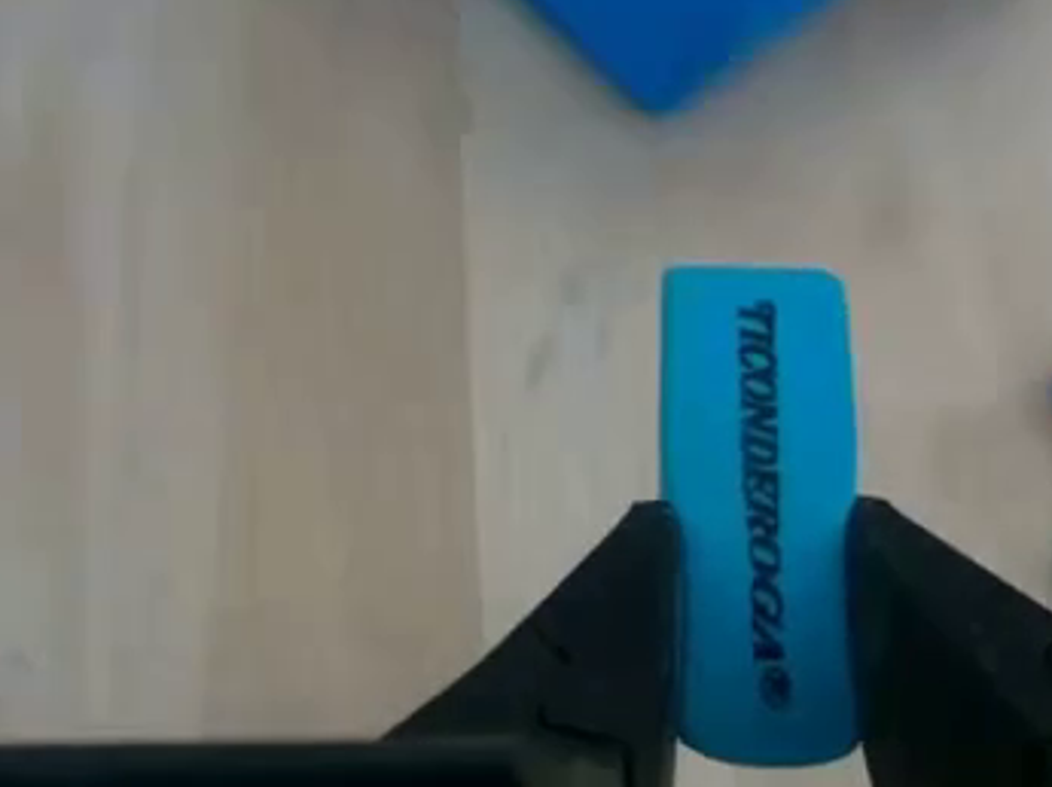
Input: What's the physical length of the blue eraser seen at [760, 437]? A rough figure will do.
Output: about 0.05 m
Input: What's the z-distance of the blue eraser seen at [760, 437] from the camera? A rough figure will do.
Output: about 0.10 m
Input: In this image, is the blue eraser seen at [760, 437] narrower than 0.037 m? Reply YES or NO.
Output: YES
